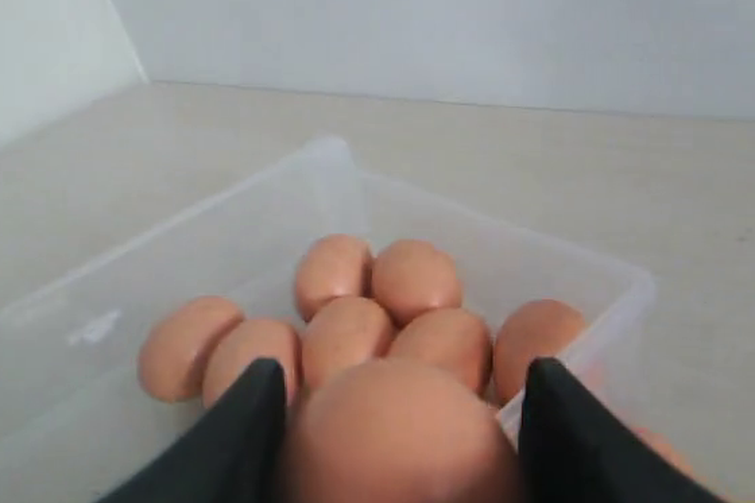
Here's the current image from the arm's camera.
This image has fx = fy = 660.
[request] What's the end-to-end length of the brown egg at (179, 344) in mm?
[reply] Around 55 millimeters
